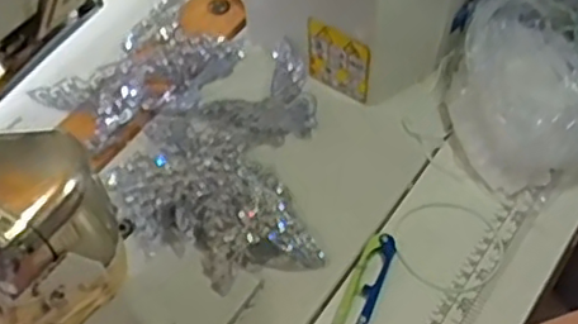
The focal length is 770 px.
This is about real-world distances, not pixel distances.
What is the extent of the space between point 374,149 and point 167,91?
14.7cm

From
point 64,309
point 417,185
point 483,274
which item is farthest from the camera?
point 417,185

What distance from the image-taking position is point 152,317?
46.7 cm

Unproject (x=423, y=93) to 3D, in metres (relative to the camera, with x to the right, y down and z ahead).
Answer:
(0.098, -0.050, 0.559)

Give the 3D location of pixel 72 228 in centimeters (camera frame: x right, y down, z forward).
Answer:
(-8.7, 2.8, 33.1)

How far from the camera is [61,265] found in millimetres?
334

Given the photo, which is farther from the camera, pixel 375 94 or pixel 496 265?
pixel 375 94

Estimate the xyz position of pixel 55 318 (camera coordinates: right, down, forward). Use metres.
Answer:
(-0.100, 0.068, 0.345)

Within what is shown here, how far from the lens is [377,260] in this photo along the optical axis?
19.35 inches

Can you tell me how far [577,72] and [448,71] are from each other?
0.306ft

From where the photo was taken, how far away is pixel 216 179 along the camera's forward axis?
48.4 cm

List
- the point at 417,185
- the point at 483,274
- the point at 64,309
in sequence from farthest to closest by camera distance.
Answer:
the point at 417,185, the point at 483,274, the point at 64,309

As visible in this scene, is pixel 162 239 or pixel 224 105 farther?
pixel 224 105

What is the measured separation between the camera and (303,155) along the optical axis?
54.0 centimetres

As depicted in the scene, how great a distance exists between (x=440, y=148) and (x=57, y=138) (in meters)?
0.288

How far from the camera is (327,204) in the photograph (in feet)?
1.713

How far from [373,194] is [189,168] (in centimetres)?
12.6

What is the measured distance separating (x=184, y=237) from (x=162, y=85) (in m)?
0.130

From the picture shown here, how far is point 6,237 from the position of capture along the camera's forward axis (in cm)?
31.2

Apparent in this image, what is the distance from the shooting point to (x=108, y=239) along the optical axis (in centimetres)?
36.4

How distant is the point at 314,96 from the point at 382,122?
5.1cm

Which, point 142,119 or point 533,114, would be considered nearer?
point 533,114

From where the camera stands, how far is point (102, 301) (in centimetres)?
36.5
